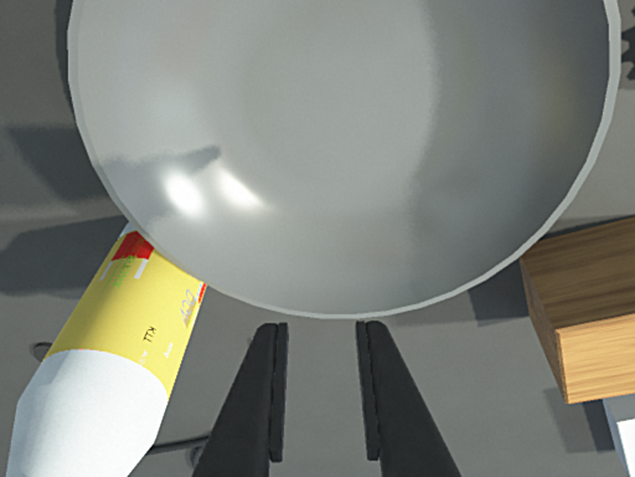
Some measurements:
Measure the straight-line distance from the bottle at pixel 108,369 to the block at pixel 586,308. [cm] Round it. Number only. 18
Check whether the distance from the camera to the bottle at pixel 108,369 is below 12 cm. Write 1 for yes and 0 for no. 0
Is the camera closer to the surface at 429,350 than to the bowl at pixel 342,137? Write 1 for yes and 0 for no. 0
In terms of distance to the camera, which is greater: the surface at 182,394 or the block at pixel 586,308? surface at 182,394
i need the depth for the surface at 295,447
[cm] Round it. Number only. 36
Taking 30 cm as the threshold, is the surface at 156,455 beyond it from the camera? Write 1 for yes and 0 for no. 1
